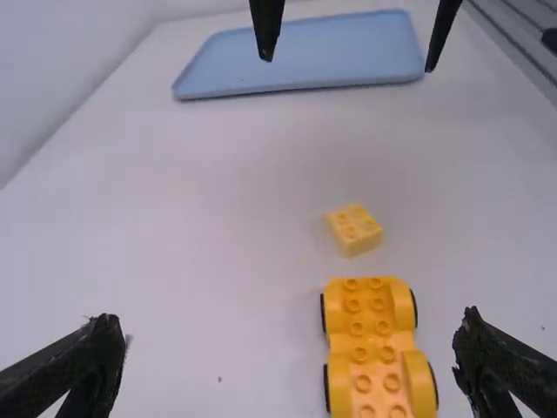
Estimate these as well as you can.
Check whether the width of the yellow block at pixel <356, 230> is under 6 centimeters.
Yes
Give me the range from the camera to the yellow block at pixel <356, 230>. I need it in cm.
Approximately 26.8 centimeters.
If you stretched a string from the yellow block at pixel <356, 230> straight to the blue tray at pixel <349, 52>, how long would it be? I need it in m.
0.383 meters
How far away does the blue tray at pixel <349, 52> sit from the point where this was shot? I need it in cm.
Approximately 53.8 centimeters.
